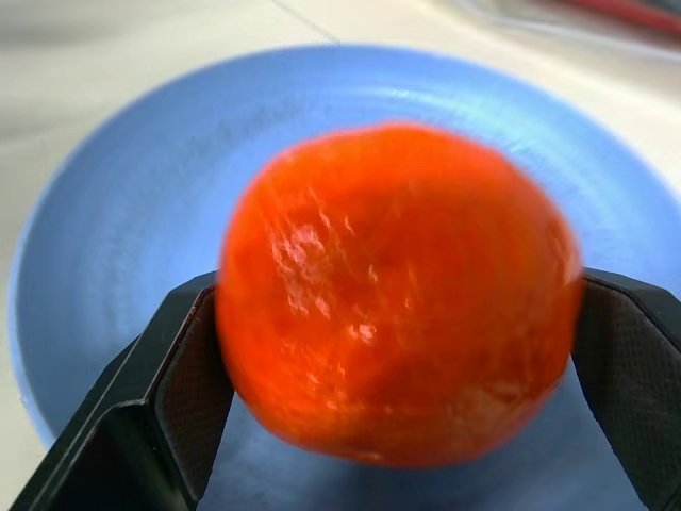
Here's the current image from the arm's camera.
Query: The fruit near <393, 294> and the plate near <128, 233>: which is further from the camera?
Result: plate
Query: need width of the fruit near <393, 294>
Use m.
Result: 0.062
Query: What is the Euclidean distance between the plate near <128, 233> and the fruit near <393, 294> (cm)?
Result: 10.6
